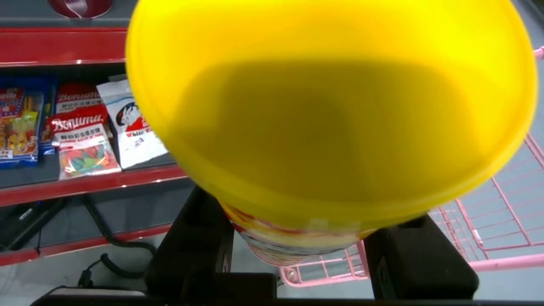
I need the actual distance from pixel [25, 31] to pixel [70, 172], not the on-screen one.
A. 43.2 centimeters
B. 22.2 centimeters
A

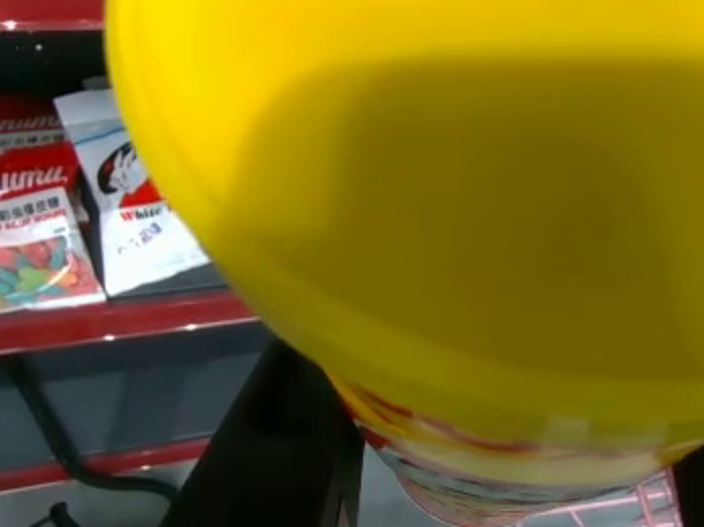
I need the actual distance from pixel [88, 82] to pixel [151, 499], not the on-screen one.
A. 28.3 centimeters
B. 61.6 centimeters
B

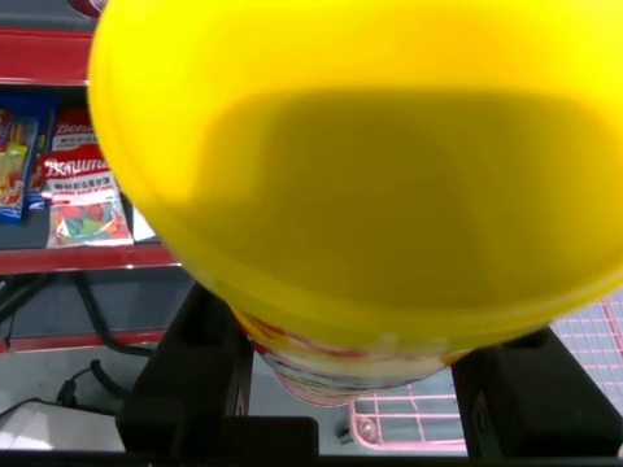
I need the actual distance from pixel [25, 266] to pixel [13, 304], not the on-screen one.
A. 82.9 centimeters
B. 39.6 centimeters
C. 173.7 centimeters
B

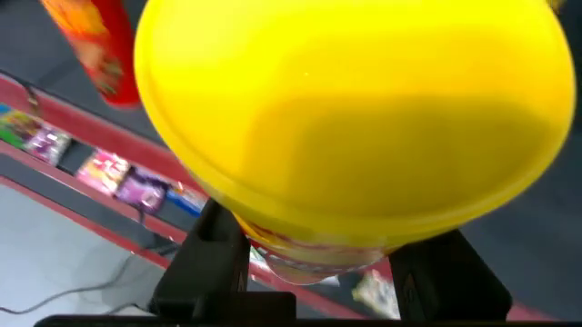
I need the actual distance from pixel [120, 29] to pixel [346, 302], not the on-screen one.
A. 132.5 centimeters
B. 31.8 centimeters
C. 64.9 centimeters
C

